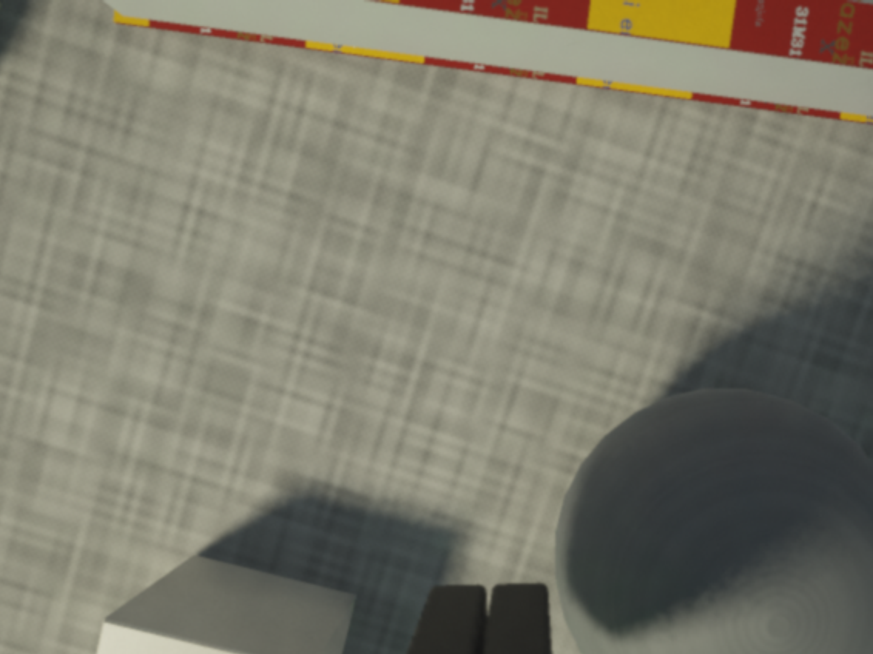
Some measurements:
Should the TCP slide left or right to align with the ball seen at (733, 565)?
right

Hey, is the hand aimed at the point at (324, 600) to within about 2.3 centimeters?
no

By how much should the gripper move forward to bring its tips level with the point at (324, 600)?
0.061 meters

